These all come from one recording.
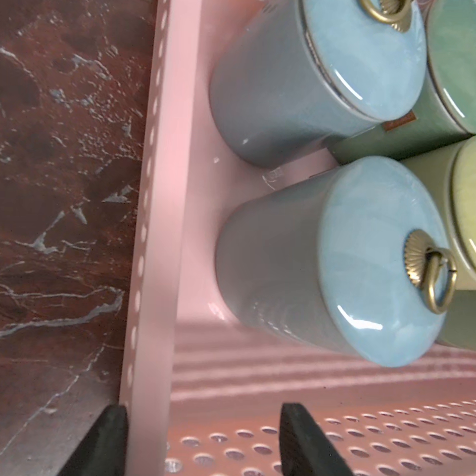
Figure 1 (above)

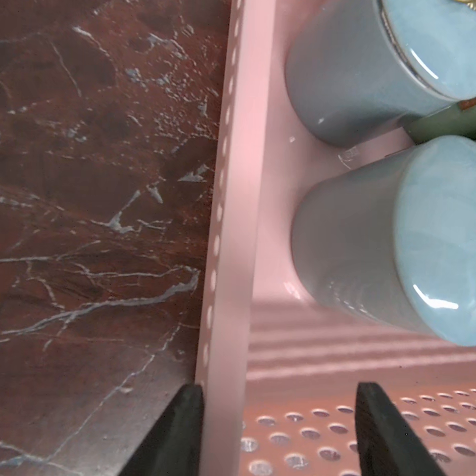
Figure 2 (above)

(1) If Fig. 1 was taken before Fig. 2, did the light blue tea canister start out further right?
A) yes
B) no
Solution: B) no
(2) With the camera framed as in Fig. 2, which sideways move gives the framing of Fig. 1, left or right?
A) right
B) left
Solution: A) right
